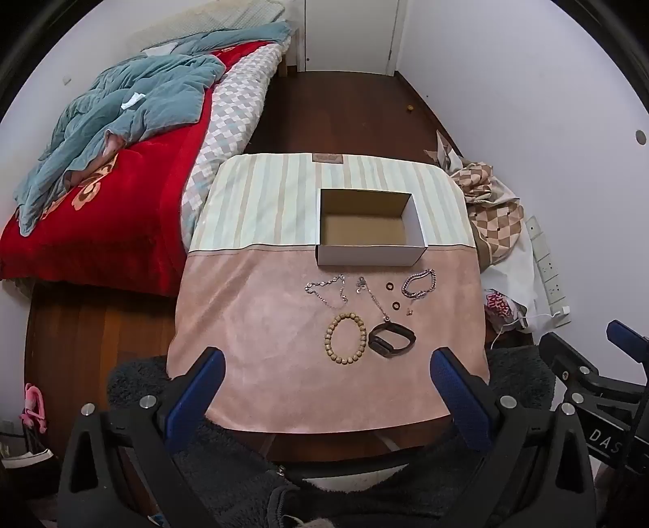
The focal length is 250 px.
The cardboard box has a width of 8 in.
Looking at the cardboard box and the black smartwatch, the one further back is the cardboard box.
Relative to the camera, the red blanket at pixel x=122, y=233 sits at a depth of 18 in.
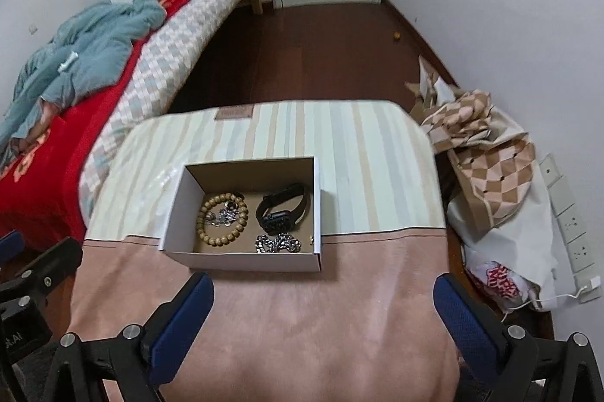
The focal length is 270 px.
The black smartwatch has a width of 3 in.
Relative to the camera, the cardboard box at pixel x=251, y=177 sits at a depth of 13 in.
